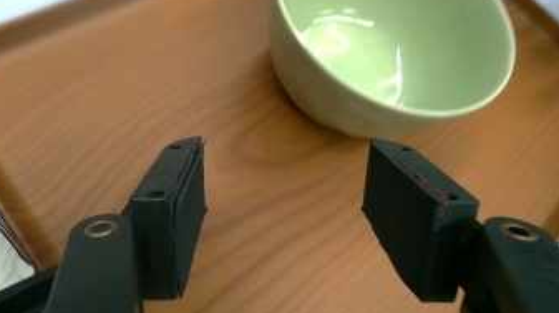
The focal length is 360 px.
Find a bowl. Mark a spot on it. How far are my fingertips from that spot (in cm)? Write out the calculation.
Where the fingertips would meet: at (281, 173), depth ≈ 11.4 cm
Bowl: at (392, 37), depth ≈ 22.5 cm
Forward = object depth - fingertip depth = 22.5 - 11.4 = 11.1 cm
Right of the fingertips ≈ 7.9 cm
Down from the fingertips ≈ -7.8 cm
Total distance = √(forward² + right² + down²) = √(11.1² + 7.9² + (-7.8)²) = 15.7 cm
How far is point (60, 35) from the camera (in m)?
0.188
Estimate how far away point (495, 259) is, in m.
0.061
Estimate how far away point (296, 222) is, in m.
0.180
